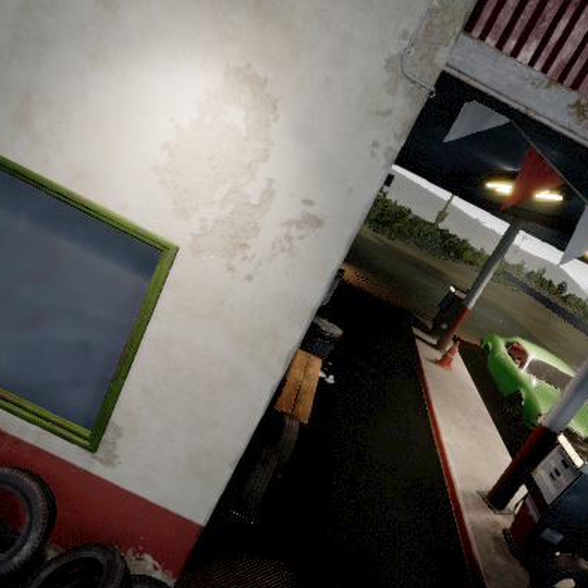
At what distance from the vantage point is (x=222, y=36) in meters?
2.55

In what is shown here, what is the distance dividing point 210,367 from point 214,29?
190 centimetres

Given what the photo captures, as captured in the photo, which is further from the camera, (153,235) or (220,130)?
(153,235)

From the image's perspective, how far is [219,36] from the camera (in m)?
2.56

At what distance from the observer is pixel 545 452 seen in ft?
20.1

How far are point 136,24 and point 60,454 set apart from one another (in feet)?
8.99

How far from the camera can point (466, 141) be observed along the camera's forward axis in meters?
6.18

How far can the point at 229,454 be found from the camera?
3168mm

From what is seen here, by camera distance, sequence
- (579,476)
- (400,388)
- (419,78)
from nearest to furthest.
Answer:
(419,78)
(579,476)
(400,388)

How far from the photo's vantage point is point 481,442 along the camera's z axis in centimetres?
829

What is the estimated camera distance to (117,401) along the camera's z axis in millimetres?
3191

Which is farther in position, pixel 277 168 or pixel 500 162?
pixel 500 162

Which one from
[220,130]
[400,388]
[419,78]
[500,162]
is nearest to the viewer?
[419,78]

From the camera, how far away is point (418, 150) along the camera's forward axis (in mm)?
10571

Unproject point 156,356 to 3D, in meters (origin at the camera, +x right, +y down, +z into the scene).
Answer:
(-0.86, 0.40, 3.07)

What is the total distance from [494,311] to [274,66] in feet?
87.5

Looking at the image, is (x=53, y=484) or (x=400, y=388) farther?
(x=400, y=388)

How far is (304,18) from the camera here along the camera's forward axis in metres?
2.47

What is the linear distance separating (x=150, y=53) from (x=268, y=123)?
28.3 inches

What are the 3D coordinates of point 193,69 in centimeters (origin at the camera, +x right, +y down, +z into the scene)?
(-53, -119, 261)

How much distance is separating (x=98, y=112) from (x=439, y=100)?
2.10 m

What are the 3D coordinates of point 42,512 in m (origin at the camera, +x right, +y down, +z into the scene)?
(-1.64, 1.44, 3.20)

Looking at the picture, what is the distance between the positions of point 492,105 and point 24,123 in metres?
2.61
